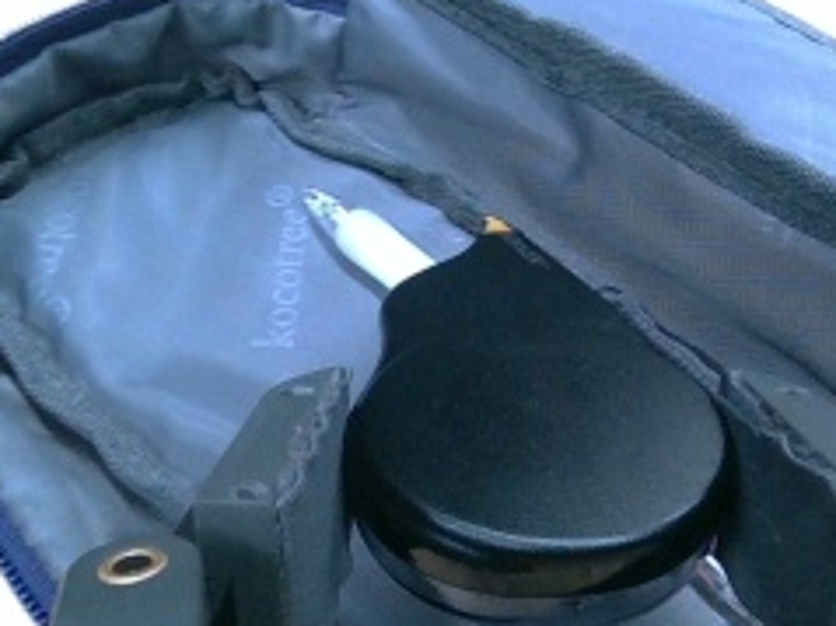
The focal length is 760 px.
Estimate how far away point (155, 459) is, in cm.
13.8
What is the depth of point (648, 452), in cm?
9.0
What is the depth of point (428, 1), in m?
0.162
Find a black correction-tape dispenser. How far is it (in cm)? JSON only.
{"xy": [536, 442], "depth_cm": 9.1}
